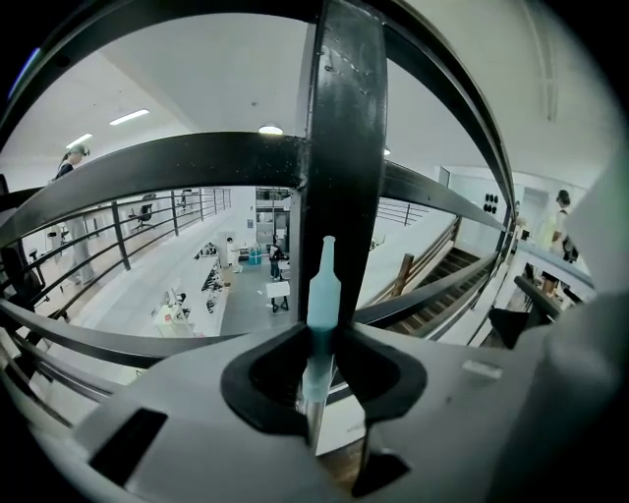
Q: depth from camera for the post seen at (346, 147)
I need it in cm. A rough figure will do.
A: 8 cm
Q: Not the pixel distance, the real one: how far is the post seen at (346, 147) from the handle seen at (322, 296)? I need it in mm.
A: 97 mm
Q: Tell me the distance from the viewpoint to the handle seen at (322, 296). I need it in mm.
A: 94 mm
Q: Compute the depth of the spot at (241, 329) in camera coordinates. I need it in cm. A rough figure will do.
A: 364 cm
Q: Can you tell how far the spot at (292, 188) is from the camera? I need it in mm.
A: 93 mm
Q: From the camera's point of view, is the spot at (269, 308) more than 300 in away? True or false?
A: False
